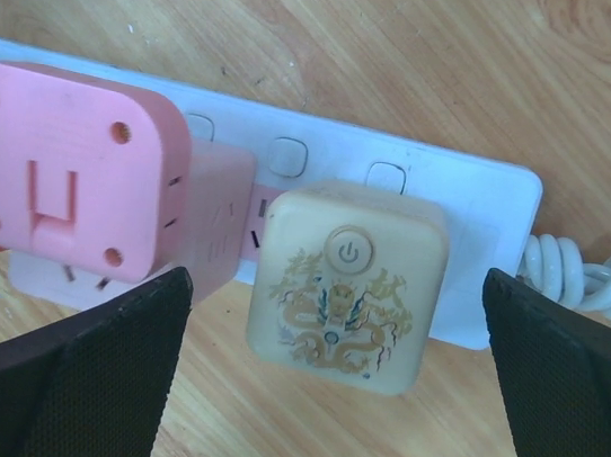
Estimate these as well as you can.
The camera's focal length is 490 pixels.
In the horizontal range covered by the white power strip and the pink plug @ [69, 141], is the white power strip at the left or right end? right
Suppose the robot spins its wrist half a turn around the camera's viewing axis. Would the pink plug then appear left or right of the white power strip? right
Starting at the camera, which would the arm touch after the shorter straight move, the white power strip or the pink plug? the pink plug
